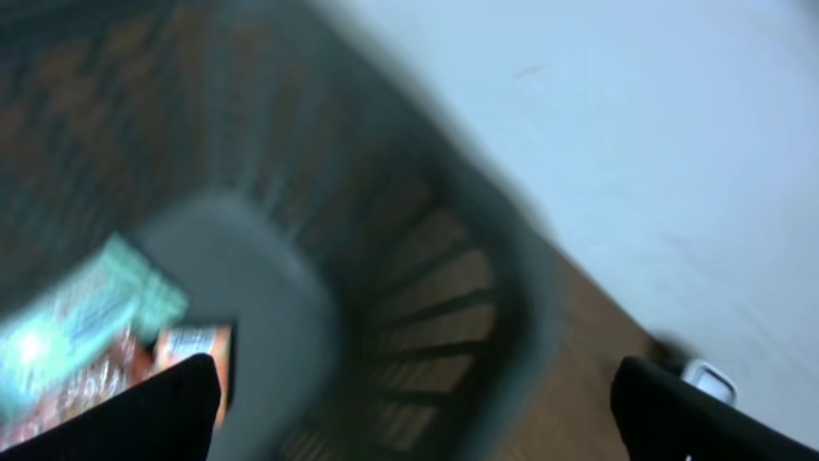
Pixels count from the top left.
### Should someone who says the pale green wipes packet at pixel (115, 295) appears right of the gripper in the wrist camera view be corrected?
yes

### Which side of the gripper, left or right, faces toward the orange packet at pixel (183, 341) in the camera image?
left

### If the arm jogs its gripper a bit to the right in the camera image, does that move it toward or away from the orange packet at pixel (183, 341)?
away from

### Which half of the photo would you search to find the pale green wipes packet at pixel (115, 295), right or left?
left

